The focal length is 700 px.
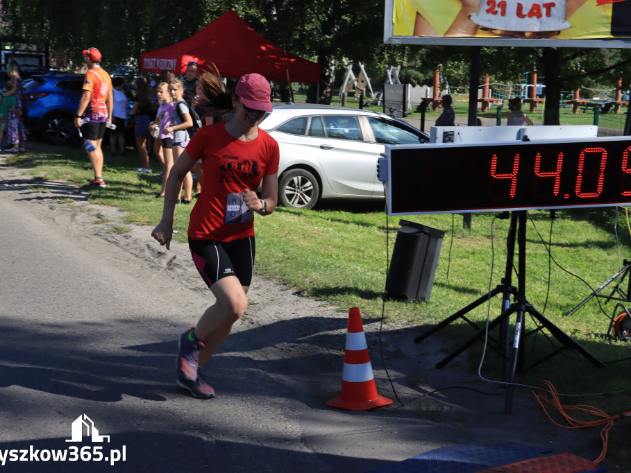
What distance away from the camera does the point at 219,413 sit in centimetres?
441

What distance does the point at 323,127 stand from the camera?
452 inches

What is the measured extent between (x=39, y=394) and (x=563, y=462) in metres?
3.19

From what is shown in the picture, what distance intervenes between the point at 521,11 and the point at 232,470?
7699mm

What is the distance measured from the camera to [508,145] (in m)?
4.64

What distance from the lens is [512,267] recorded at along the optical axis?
5.29 metres

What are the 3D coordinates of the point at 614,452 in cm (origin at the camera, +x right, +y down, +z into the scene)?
(173, 125, 401)

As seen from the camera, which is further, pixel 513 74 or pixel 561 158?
pixel 513 74

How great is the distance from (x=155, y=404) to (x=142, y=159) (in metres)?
10.2

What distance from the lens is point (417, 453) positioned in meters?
4.04

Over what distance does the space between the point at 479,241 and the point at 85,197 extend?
622 cm

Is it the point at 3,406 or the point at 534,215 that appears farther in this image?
the point at 534,215

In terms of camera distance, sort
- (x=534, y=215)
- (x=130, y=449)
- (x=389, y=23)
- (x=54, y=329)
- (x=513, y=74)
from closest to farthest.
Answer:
1. (x=130, y=449)
2. (x=54, y=329)
3. (x=389, y=23)
4. (x=534, y=215)
5. (x=513, y=74)

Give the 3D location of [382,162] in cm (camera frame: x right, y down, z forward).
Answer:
(43, -48, 452)

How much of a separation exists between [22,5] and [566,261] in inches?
683

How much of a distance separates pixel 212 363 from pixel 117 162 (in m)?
11.2

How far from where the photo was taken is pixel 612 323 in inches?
253

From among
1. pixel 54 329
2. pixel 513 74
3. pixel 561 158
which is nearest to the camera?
pixel 561 158

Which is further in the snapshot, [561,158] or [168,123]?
[168,123]

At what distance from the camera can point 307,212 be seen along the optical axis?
1113 centimetres

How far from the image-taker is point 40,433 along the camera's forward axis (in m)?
3.99

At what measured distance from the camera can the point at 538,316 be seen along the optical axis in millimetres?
4978

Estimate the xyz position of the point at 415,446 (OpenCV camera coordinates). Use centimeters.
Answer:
(59, 125, 413)
